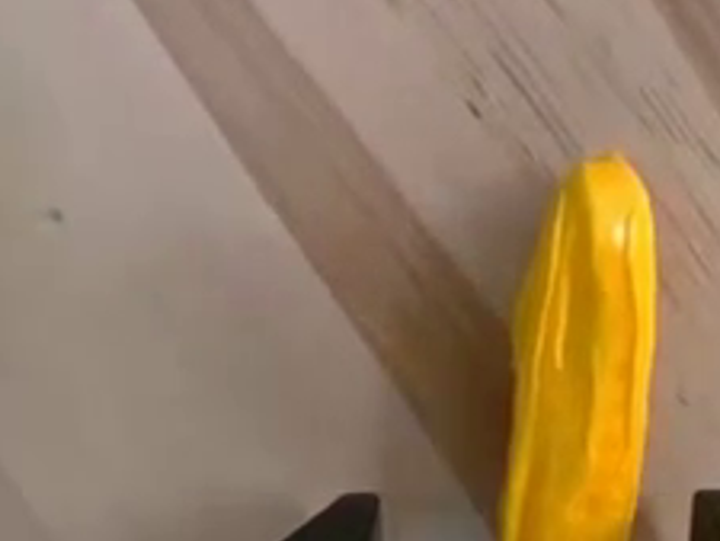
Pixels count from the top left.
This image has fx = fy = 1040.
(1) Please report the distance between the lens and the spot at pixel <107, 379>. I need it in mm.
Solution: 119 millimeters
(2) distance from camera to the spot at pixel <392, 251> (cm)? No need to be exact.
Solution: 11 centimeters
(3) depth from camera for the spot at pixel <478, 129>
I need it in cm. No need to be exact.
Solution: 11 centimeters
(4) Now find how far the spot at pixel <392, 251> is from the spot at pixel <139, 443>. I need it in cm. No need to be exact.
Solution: 4 centimeters
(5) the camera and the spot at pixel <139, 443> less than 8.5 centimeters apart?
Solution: no
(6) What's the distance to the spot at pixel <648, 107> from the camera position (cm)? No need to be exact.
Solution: 11 centimeters
